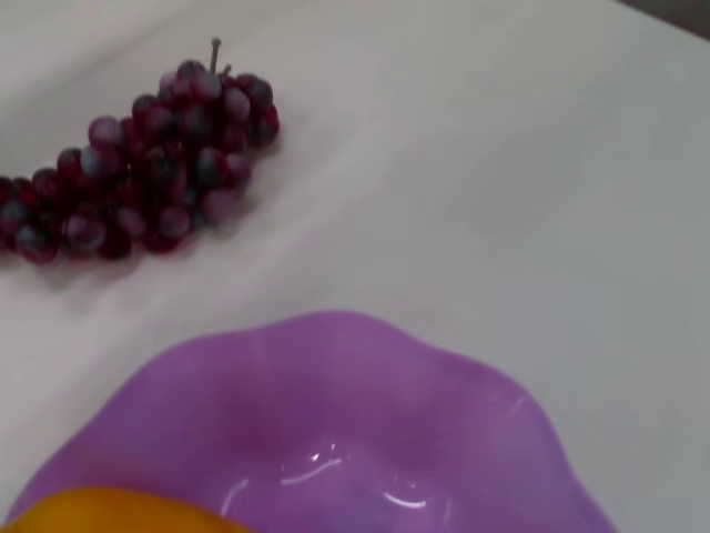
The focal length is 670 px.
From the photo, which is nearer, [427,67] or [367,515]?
[367,515]

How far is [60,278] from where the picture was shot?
371mm

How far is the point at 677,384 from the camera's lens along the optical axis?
31.5 cm

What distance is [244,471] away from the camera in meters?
0.297

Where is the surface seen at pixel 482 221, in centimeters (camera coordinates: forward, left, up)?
(37.7, -6.7, 2.6)

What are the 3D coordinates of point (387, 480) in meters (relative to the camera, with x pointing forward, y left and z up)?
(0.292, -0.011, -0.092)

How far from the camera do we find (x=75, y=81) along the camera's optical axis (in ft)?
1.530

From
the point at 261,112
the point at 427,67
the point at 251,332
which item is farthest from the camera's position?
the point at 427,67

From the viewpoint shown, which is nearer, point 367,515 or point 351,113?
point 367,515

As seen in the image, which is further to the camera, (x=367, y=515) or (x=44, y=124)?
(x=44, y=124)

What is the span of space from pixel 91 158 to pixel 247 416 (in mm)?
159

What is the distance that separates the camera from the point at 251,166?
41.2cm

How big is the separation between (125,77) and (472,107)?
9.33 inches

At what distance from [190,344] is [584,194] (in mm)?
235

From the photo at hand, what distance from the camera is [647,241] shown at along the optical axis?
363 mm

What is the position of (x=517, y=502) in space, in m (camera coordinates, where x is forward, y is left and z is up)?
(0.255, -0.058, -0.088)

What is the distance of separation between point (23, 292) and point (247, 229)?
0.124m

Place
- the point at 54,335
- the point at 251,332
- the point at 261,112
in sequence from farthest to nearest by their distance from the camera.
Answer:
the point at 261,112, the point at 54,335, the point at 251,332

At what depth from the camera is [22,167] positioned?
422mm

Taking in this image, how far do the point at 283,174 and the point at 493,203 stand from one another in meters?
0.126

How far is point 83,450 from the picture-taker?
263mm

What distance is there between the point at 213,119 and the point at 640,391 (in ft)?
0.863

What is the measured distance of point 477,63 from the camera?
453mm
